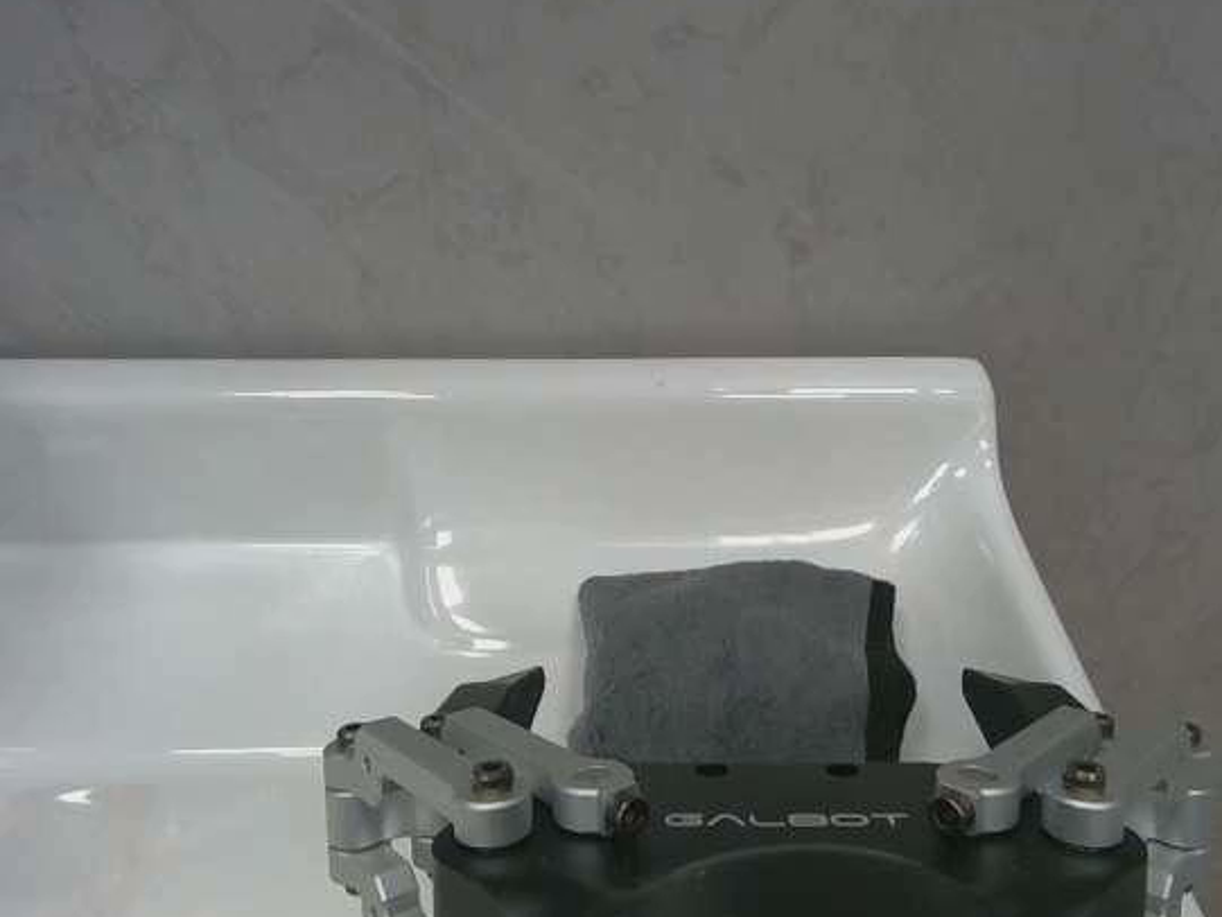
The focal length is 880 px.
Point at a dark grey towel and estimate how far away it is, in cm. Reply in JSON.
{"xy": [739, 662], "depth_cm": 24.7}
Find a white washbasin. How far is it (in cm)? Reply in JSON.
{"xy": [258, 554], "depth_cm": 33.6}
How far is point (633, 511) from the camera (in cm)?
33.0
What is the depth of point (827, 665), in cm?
24.7
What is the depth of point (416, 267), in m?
0.31
